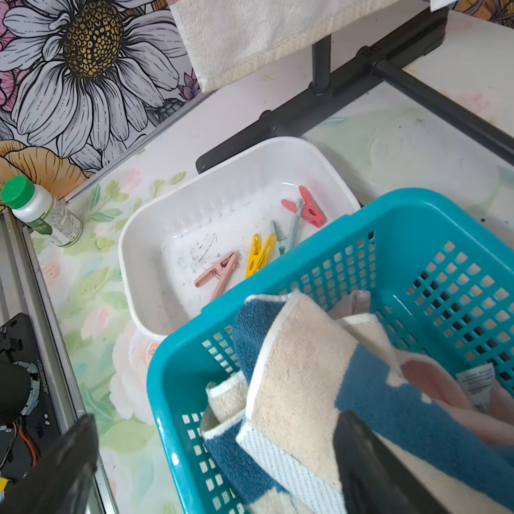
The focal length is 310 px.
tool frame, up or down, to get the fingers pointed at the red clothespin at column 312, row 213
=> Down.
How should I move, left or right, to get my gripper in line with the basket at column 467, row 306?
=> Right.
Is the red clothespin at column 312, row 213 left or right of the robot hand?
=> Right.
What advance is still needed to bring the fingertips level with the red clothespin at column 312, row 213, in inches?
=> 11.2 in.
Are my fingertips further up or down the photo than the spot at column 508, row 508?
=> Up.
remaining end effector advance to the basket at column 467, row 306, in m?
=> 0.133 m.
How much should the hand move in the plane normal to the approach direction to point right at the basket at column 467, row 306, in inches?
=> 7.5 in to the right / 2.2 in down.
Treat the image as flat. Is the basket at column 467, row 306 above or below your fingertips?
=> Above.
